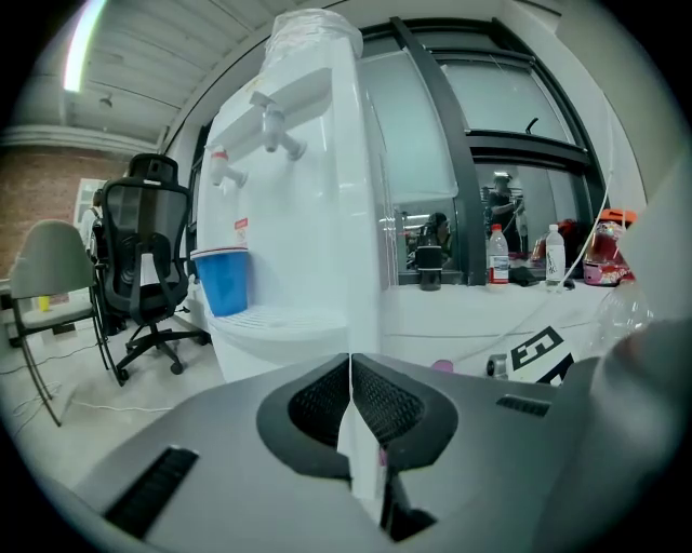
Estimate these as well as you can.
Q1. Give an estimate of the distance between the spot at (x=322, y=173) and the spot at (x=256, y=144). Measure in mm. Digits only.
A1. 145

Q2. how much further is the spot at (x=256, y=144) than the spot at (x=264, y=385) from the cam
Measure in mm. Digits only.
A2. 122

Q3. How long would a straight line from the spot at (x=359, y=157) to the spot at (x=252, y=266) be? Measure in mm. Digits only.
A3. 183

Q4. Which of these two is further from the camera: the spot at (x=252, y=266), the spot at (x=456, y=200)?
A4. spot at (x=456, y=200)

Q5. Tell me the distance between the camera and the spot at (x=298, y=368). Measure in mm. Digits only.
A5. 84

